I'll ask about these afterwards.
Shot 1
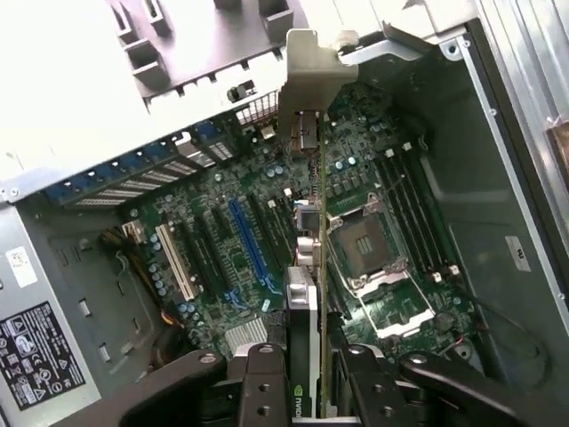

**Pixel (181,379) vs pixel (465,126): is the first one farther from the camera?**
no

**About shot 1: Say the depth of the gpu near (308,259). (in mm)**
153 millimeters

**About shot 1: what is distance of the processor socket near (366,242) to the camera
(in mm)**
387 millimeters

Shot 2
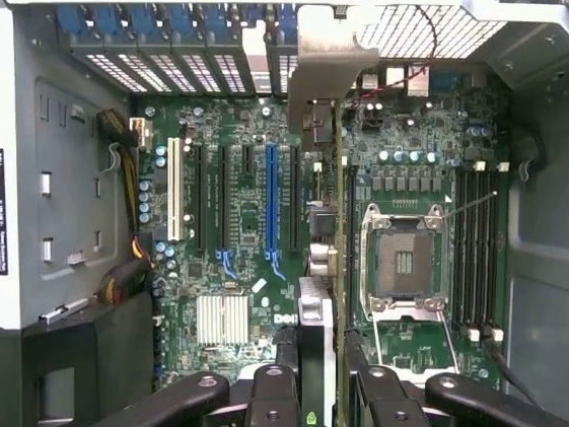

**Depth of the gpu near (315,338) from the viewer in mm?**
128 millimeters

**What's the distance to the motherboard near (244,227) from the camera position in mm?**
347 millimeters

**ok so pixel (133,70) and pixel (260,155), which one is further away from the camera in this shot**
pixel (260,155)

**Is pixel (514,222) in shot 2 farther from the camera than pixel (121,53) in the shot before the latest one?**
no

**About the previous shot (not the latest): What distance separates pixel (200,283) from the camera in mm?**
386 millimeters

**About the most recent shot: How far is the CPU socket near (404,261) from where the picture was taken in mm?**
345 millimeters

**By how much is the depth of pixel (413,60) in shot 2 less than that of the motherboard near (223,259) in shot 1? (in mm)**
78 millimeters

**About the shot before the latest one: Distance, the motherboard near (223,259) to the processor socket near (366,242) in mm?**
158 millimeters

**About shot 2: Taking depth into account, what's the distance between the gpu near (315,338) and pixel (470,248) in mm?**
261 millimeters

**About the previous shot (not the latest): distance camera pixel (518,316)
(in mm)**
313 millimeters

